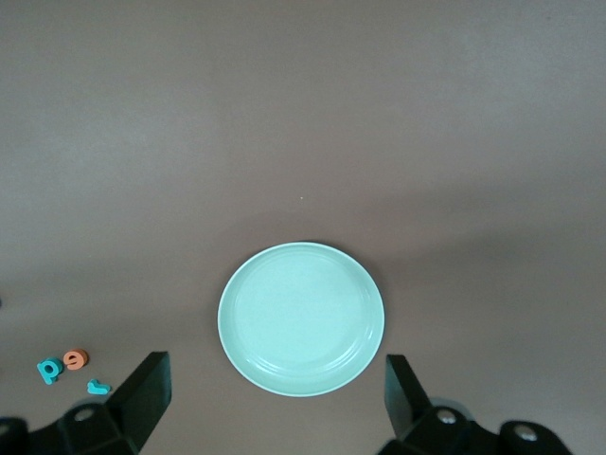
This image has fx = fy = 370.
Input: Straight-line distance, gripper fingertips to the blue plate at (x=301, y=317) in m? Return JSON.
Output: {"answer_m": 0.296}
